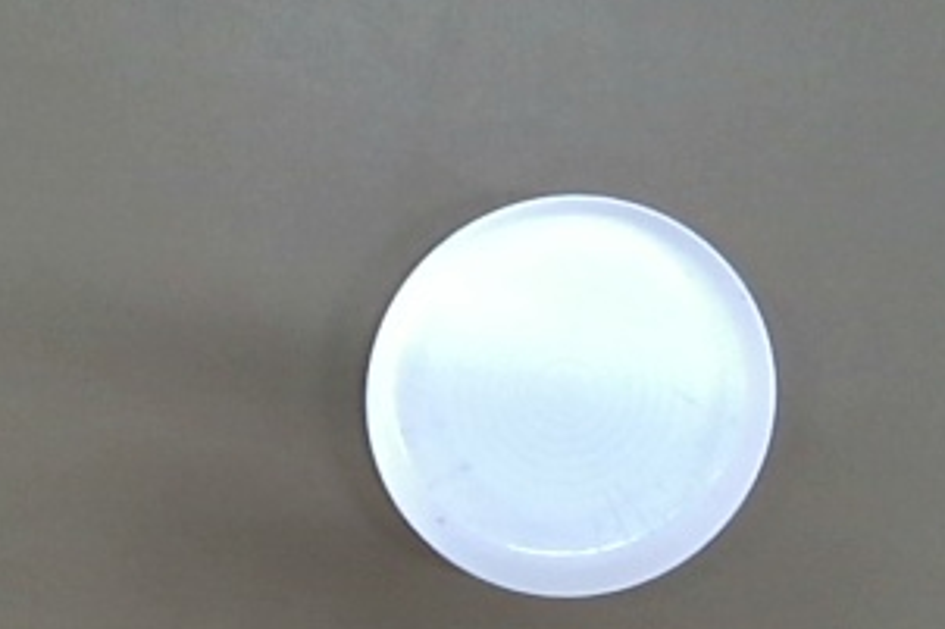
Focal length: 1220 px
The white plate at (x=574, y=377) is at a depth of 556mm.
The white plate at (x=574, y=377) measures 185mm across.
